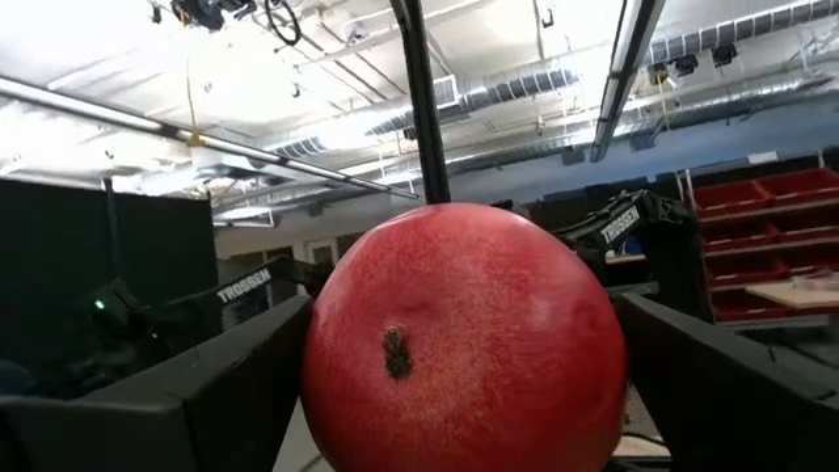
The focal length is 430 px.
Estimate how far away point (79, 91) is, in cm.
322.5
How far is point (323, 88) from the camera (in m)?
3.90
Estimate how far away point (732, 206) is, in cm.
358.7
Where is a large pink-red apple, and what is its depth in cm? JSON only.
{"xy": [464, 365], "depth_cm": 7.9}
